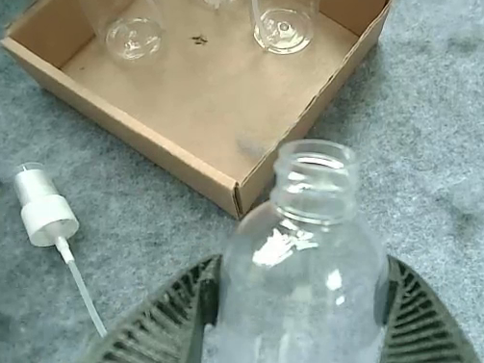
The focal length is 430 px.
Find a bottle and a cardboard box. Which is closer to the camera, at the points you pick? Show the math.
Bottle: at (305, 271), depth ≈ 10.6 cm
Cardboard box: at (209, 112), depth ≈ 25.3 cm
Comparison: 10.6 < 25.3
Closer to the camera: bottle
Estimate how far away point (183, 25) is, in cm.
27.6
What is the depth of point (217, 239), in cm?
22.5
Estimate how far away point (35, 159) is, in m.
0.243
